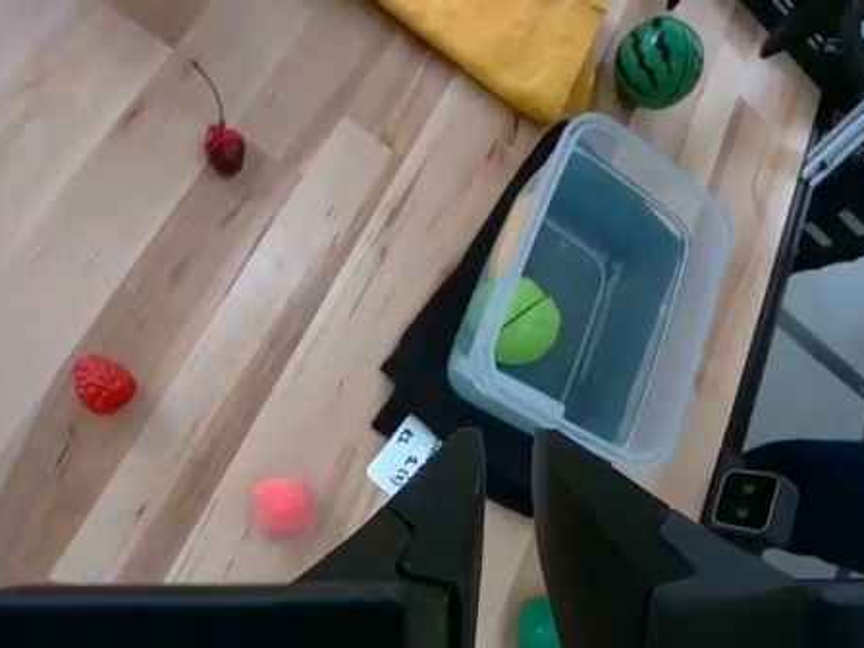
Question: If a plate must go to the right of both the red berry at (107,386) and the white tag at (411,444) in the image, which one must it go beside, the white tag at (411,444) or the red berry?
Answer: the white tag

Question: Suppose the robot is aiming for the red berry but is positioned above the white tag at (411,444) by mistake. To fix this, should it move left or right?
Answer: left

